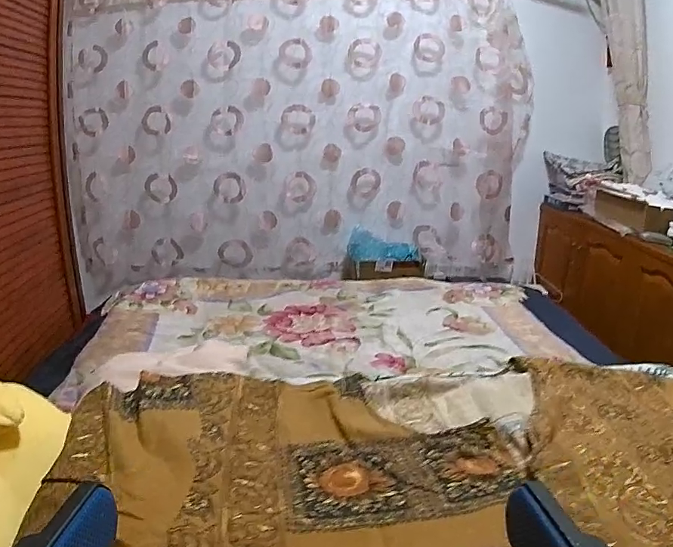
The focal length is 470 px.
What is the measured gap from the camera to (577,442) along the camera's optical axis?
34.0 cm

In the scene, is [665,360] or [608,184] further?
[608,184]

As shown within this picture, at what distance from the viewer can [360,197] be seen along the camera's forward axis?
2156mm

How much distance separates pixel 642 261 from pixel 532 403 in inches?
60.54

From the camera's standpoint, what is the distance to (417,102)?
2.072m

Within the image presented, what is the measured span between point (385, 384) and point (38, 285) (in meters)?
0.940

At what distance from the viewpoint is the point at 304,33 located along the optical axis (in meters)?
1.925

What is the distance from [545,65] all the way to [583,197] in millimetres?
744

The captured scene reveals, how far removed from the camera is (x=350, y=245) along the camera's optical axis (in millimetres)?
2189

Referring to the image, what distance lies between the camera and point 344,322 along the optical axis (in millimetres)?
1254

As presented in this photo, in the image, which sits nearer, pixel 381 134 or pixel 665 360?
pixel 665 360

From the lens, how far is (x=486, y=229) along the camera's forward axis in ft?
7.351

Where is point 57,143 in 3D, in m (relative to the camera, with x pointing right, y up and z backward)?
(-0.729, 0.382, -1.065)

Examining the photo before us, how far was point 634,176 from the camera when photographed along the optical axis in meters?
1.902

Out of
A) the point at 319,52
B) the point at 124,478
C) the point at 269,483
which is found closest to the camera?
the point at 124,478

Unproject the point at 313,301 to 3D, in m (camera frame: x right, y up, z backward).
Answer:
(-0.068, -0.082, -1.401)

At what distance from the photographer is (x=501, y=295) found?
1.534 metres

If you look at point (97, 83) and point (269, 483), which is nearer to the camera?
point (269, 483)

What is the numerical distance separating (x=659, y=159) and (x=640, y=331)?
0.913 m

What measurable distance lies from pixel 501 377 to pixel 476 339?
0.770 metres

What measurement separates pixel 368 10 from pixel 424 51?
1.042 ft

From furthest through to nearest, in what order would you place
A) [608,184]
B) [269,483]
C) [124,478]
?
[608,184] → [269,483] → [124,478]

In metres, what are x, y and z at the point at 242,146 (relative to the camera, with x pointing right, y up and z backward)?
(-0.405, 0.577, -2.017)
